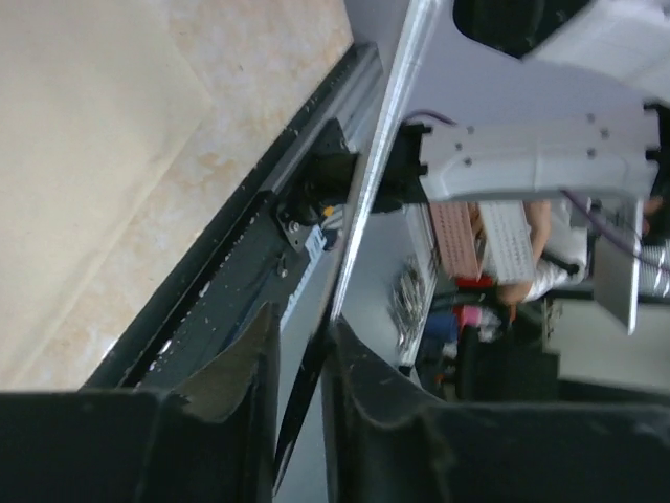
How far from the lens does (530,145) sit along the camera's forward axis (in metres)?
0.42

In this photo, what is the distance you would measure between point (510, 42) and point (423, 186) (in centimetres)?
20.7

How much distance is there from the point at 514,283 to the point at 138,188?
3.351ft

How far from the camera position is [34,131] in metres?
0.26

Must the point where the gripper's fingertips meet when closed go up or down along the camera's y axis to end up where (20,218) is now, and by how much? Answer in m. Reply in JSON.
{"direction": "up", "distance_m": 0.039}

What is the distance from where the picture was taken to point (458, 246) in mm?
1126

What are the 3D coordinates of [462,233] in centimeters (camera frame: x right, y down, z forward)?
(29.8, -4.3, 109.7)

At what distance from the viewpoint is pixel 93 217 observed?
0.970ft

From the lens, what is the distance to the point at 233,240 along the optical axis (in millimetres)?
438

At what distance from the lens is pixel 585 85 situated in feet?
2.27

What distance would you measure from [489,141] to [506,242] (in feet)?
2.27

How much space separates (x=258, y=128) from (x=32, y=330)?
0.29 metres

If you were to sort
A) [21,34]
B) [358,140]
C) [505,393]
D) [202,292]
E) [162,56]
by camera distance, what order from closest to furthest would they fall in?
[21,34]
[162,56]
[202,292]
[358,140]
[505,393]

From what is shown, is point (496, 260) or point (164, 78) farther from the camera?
point (496, 260)

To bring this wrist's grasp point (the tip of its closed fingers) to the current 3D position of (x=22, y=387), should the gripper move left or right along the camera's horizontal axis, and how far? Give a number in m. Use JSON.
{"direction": "left", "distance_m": 0.176}

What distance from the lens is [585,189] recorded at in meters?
0.42

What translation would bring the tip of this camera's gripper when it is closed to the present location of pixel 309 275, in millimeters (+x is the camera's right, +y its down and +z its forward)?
(-21, 10, 420)

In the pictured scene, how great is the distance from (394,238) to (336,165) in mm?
347

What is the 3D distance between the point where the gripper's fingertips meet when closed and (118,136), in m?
0.24

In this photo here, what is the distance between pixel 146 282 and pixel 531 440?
0.35 m

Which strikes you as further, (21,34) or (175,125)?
(175,125)

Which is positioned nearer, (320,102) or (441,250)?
(320,102)

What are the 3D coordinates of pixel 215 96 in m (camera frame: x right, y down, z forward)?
(-0.110, -0.142, 0.407)

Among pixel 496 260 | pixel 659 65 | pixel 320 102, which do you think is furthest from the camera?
pixel 496 260

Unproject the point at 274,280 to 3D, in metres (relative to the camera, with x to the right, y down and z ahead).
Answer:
(-0.067, 0.031, 0.493)

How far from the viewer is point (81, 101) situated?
0.929 ft

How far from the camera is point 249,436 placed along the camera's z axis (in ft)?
0.20
